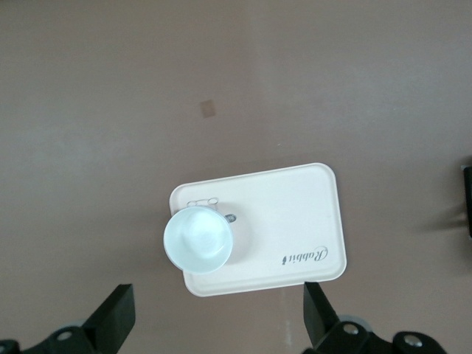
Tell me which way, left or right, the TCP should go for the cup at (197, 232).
left
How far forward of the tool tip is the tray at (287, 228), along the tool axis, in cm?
36.4 centimeters
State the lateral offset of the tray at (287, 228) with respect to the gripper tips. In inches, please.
right 4.0 inches
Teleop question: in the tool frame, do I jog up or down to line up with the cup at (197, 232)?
down
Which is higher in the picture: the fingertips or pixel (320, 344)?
the fingertips
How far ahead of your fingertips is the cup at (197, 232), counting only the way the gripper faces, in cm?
36.1 centimeters
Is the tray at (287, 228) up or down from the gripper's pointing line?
down
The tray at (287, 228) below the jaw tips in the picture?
no
